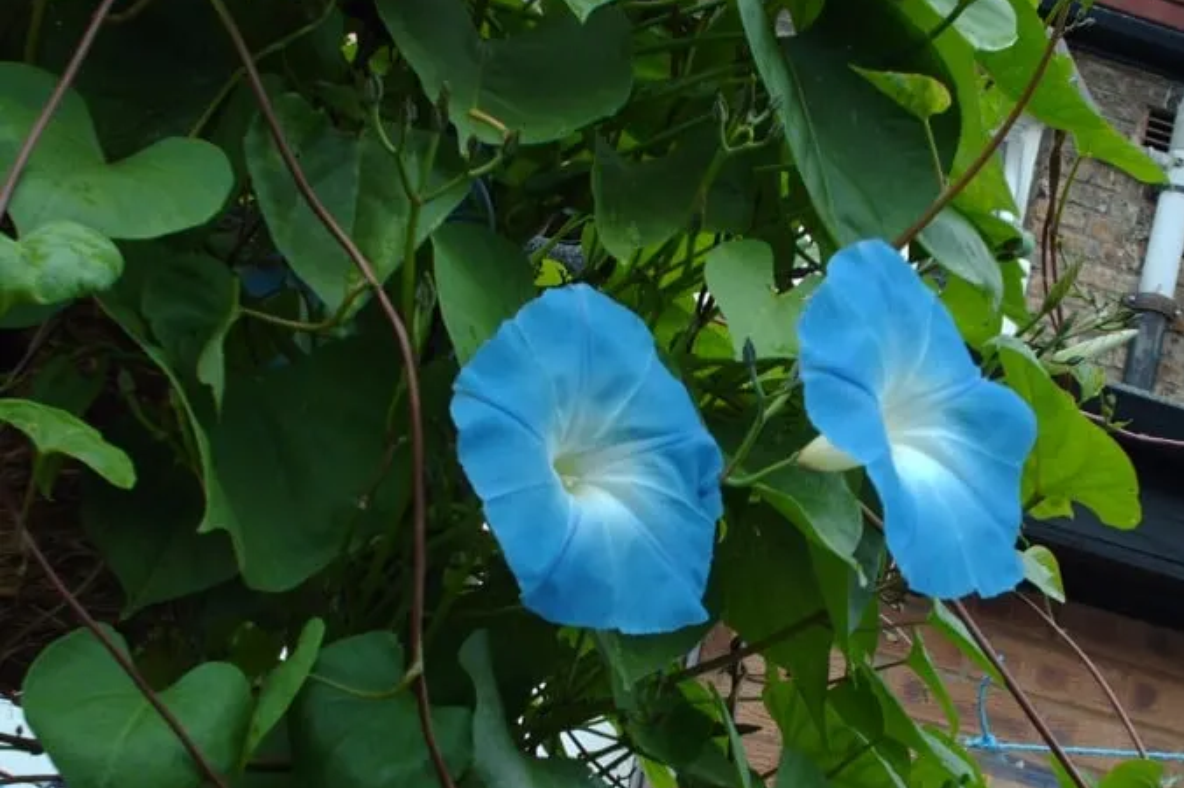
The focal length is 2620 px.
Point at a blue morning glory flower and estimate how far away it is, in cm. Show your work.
Location: (589, 464)
Edges: (529, 303), (652, 629)
Span in pixels = √((652 - 529)² + (629 - 303)²) = 348 px
Physical span ≈ 8.3 cm
Distance from the camera = focal length × physical span / span in pixels = 2620 × 8.3 / 348 = 62.5 cm
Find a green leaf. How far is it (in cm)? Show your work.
Location: (300, 457)
Edges: (244, 578), (356, 337)
Span in pixels = √((356 - 244)² + (578 - 337)²) = 266 px
Physical span ≈ 6.8 cm
Distance from the camera = focal length × physical span / span in pixels = 2620 × 6.8 / 266 = 67.0 cm
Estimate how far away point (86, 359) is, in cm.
69.7
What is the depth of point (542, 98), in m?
0.68
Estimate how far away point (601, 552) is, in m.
0.61
